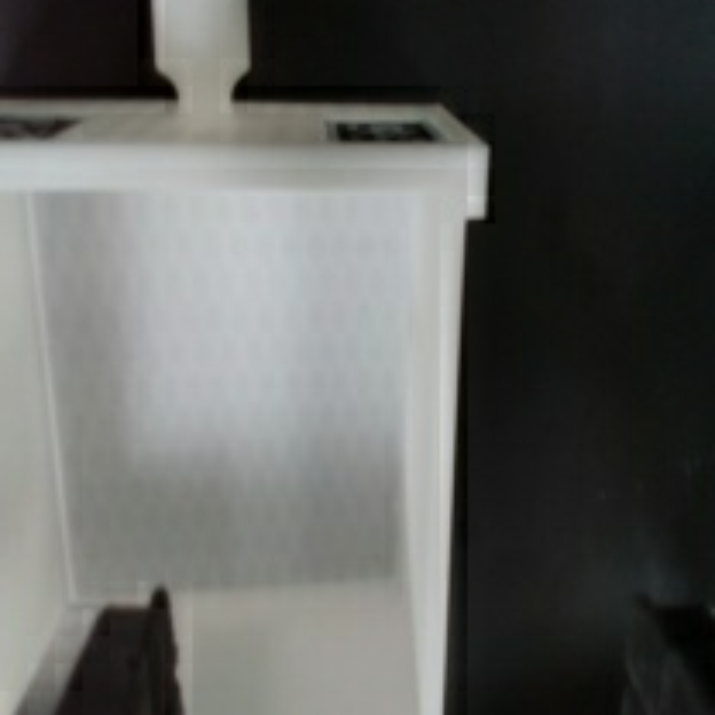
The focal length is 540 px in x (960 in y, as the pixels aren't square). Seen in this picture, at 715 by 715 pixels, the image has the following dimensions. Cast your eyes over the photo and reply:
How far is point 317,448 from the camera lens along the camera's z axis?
156mm

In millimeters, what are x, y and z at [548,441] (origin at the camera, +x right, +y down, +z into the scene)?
(57, 14, 163)

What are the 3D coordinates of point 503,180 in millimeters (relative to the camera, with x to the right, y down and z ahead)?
(39, -27, 146)

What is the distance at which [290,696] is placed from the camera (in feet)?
0.441

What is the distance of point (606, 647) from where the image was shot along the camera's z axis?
7.05 inches

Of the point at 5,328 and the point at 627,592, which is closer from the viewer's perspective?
the point at 5,328

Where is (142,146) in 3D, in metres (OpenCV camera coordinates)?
(-0.038, -0.021, 0.097)

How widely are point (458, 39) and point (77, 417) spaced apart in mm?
117

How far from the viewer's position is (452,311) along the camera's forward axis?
10.7cm

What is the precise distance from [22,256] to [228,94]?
0.064 meters

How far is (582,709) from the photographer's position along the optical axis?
183 mm

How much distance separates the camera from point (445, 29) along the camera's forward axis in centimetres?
13.8

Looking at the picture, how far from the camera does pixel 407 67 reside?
139 mm

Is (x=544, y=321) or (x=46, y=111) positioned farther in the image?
(x=544, y=321)

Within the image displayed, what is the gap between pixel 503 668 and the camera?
178 mm

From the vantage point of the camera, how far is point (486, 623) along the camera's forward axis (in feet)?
0.570

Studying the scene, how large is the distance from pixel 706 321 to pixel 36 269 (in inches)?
7.32

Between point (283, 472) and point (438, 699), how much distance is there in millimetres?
57

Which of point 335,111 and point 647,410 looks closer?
point 335,111

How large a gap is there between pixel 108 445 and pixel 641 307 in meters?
0.152

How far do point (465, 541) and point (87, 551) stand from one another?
111 millimetres
